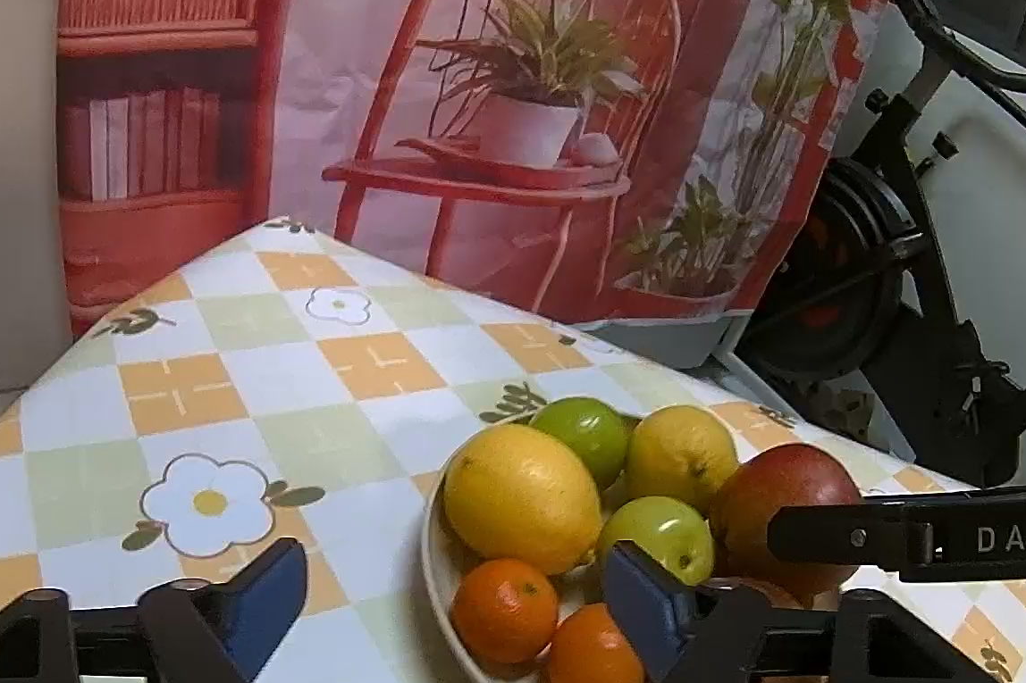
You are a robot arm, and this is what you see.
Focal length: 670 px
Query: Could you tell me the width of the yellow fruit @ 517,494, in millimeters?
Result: approximately 62 millimeters
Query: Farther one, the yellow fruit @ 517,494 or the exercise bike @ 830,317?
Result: the exercise bike
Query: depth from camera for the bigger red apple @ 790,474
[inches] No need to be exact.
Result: approximately 9 inches
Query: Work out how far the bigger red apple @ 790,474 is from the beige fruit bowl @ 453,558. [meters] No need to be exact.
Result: approximately 0.14 meters
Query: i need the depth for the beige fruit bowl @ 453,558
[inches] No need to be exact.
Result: approximately 10 inches
